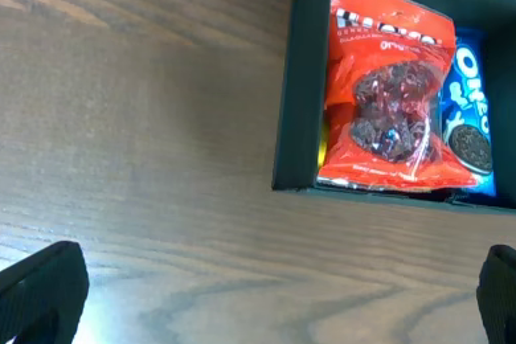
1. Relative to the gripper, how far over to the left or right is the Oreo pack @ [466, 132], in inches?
6.4 inches to the right
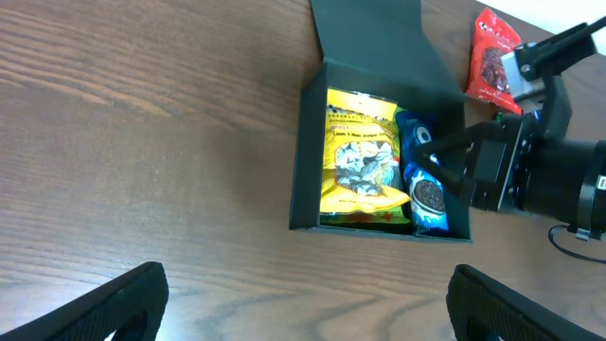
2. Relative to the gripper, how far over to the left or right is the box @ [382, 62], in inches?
3.7 inches to the right
